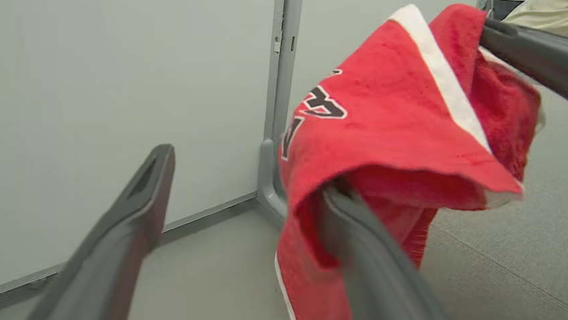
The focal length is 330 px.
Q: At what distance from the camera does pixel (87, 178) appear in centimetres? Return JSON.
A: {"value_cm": 57.8}
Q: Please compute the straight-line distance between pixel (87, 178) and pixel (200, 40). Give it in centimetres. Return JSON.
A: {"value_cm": 35.0}
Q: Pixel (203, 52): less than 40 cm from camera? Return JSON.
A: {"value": false}
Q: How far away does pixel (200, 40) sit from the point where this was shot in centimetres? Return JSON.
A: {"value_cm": 62.3}
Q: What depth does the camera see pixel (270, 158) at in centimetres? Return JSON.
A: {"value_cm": 88.0}
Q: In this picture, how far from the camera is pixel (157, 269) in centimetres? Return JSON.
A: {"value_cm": 73.8}
